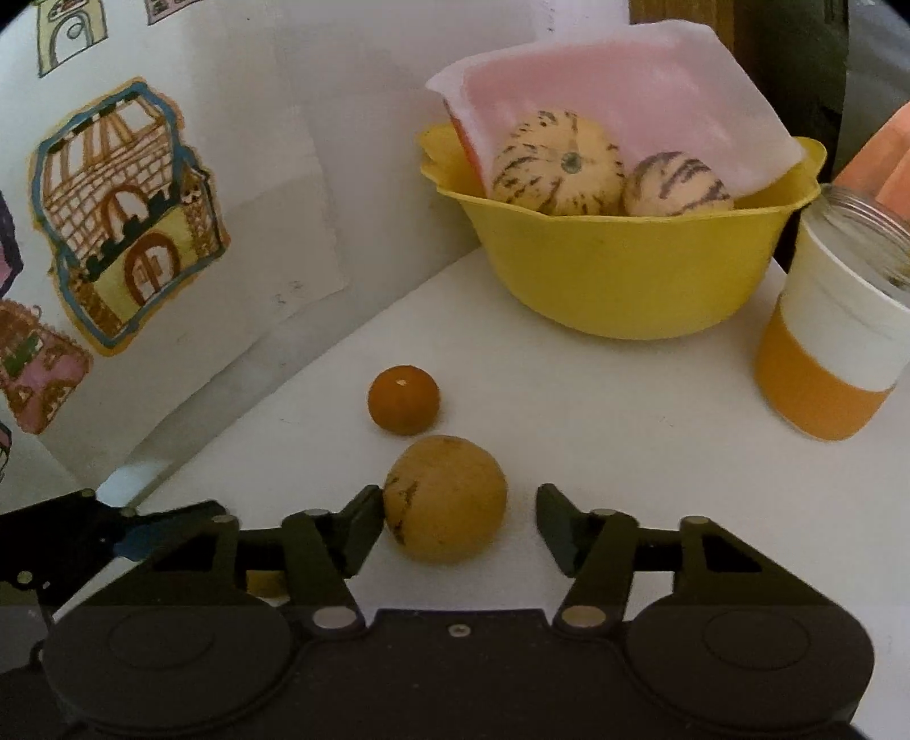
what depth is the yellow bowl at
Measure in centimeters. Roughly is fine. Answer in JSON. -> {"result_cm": 15}
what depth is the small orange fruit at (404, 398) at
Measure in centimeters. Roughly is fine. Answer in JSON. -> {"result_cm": 18}
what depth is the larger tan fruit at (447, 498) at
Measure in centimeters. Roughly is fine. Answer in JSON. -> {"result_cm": 14}
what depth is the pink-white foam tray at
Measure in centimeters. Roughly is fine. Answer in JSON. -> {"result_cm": 15}
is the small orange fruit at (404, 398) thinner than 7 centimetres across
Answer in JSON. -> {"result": true}
